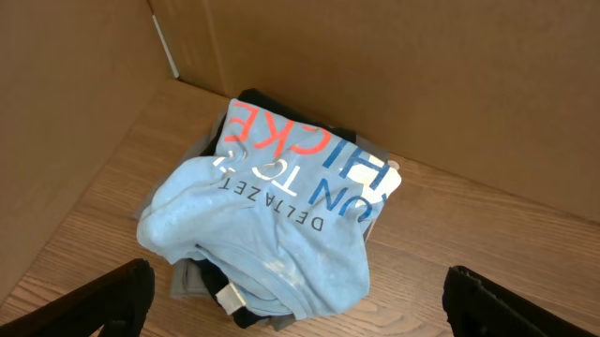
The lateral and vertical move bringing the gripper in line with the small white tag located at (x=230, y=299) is 8 cm left and 20 cm down.
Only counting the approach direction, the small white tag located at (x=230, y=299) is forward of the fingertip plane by 16 cm.
